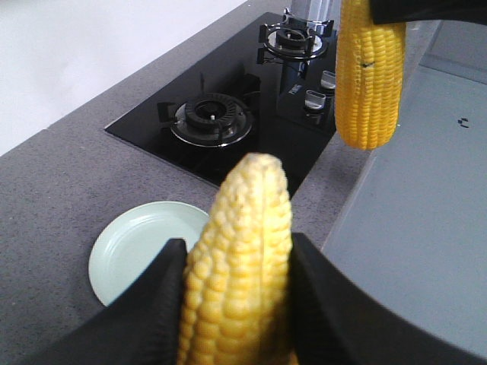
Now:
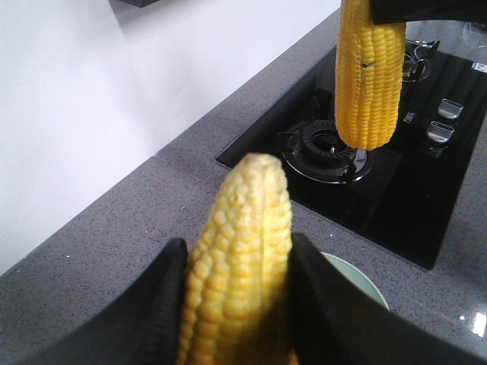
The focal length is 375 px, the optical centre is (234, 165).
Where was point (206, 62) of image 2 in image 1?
[96, 40]
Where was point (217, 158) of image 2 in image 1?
[106, 129]
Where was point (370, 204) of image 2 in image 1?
hidden
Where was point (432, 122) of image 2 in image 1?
[307, 91]
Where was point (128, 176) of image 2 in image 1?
[16, 147]
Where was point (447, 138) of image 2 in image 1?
[321, 105]
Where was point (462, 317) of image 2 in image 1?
hidden
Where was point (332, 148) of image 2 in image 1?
[213, 116]
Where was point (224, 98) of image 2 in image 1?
[125, 76]
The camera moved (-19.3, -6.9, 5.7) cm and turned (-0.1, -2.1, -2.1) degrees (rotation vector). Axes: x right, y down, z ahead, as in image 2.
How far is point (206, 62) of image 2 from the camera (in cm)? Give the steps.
In image 1: (96, 40)
Lens distortion: small
Corrected for the turn = (96, 40) rotated by (0.1, 2.1, 2.1) degrees = (116, 36)
Disparity in x = 116 − 206 = -90 px
Pixels from centre = 116 − 234 = -118 px
Depth = (focal length × move right − pixels from centre × move ahead) / disparity = (375 × (-19.3) − (-118) × 5.7) / (-90) = (-7237.5 − (-672.6)) / (-90) = -6564.9 / (-90) = 72.9 cm
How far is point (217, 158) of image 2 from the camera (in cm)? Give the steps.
In image 1: (106, 129)
Lens distortion: small
Corrected for the turn = (106, 129) rotated by (0.1, 2.1, 2.1) degrees = (123, 124)
Disparity in x = 123 − 217 = -94 px
Pixels from centre = 123 − 234 = -111 px
Depth = (focal length × move right − pixels from centre × move ahead) / disparity = (375 × (-19.3) − (-111) × 5.7) / (-94) = (-7237.5 − (-632.7)) / (-94) = -6604.8 / (-94) = 70.3 cm
